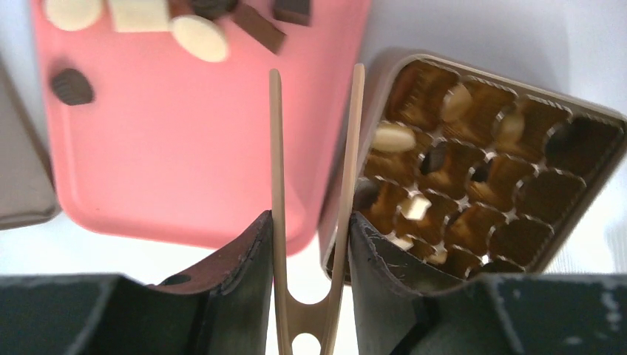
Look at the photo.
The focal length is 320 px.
(1) Which half of the photo could you skip when looking for the part of the pink tray at (162, 148), right or left?
A: right
B: left
Solution: A
(2) Hooking the pink tray at (162, 148) and towing it rightward across the picture would take it which way, toward the centre or away from the centre?
A: away from the centre
B: toward the centre
Solution: B
